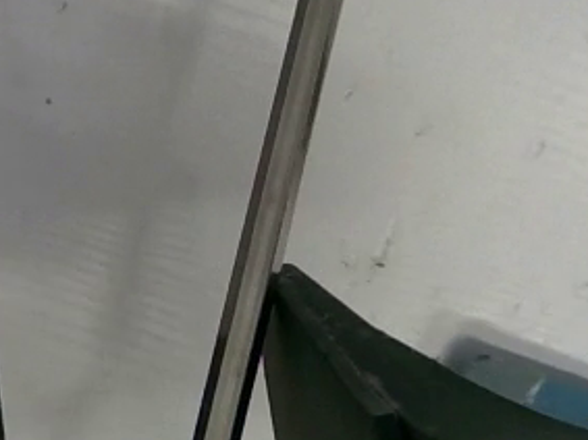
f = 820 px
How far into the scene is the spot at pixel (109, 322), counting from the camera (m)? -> around 0.196 m
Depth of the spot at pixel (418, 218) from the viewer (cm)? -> around 20.8 cm
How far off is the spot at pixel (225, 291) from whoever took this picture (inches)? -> around 7.9 in
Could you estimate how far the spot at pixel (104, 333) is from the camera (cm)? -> around 19.6 cm
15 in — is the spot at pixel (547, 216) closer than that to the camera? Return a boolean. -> true
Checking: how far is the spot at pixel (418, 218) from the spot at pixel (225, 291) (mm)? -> around 51 mm
